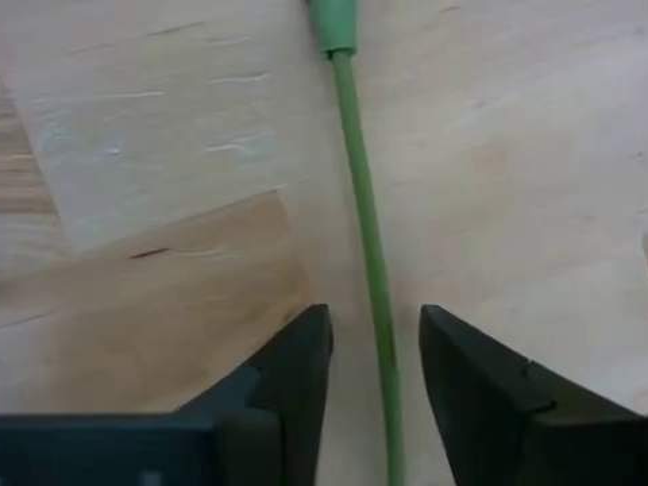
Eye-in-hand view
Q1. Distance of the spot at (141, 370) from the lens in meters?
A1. The z-distance from the camera to the spot at (141, 370) is 0.103 m.

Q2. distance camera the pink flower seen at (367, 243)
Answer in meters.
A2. The estimated depth of the pink flower seen at (367, 243) from the camera is 0.105 m.

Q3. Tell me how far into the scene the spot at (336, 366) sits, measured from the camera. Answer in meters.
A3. The spot at (336, 366) lies at roughly 0.108 m from the camera.

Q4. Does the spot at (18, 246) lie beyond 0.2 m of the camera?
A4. no

